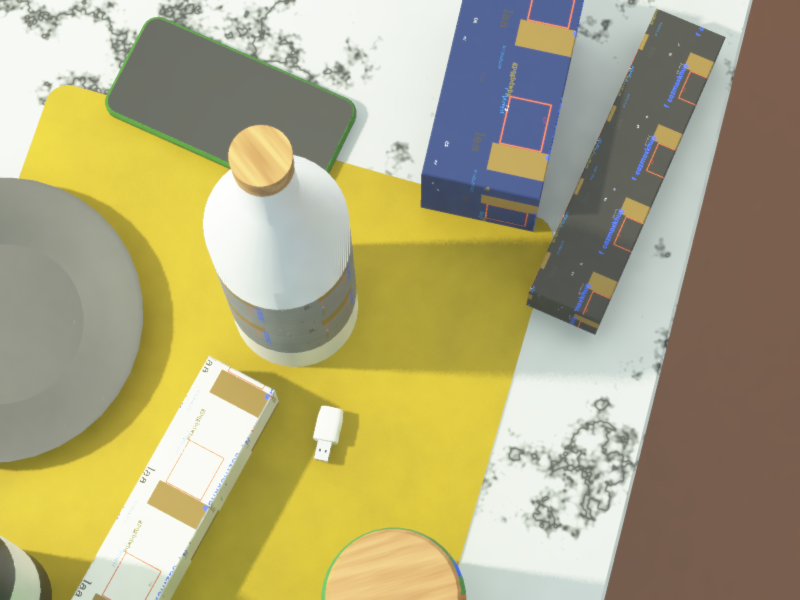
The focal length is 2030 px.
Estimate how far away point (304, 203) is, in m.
1.012
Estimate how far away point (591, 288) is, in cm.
120.4
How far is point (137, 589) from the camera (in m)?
1.159
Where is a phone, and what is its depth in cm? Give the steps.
Position in the image: (222, 97)
Opposite edges: (124, 61), (337, 155)
Span in pixels = sqrt((337 - 124)^2 + (155 - 61)^2) = 233 px
Actual span: about 14.7 cm
Distance from the camera = focal length * actual span / span in pixels = 2030 * 14.7 / 233 = 128.1 cm
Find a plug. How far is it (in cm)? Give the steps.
Position in the image: (327, 431)
Opposite edges: (320, 461), (332, 408)
Span in pixels = sqrt((332 - 320)^2 + (461 - 408)^2) = 54 px
Actual span: about 3.3 cm
Distance from the camera = focal length * actual span / span in pixels = 2030 * 3.3 / 54 = 124.1 cm
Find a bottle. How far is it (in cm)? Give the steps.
Position in the image: (282, 250)
Opposite edges: (210, 253), (350, 237)
Span in pixels = sqrt((350 - 210)^2 + (253 - 237)^2) = 141 px
Actual span: about 7.3 cm
Distance from the camera = focal length * actual span / span in pixels = 2030 * 7.3 / 141 = 105.1 cm
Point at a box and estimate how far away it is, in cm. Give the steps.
Position in the image: (499, 109)
Opposite edges: (441, 90), (558, 116)
Span in pixels = sqrt((558 - 441)^2 + (116 - 90)^2) = 120 px
Actual span: about 7.1 cm
Distance from the camera = focal length * actual span / span in pixels = 2030 * 7.1 / 120 = 120.1 cm
